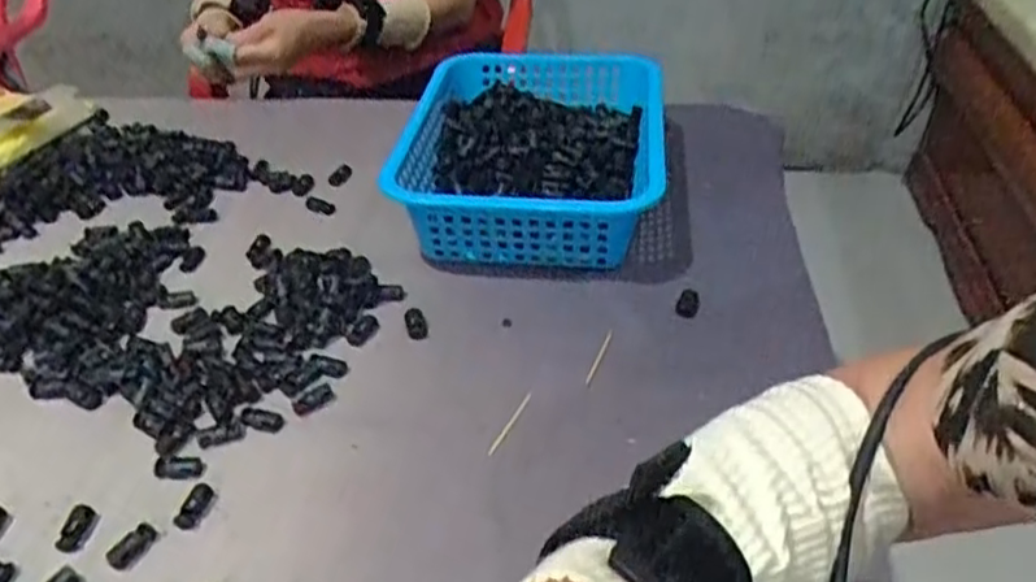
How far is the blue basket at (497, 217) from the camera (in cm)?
74.6
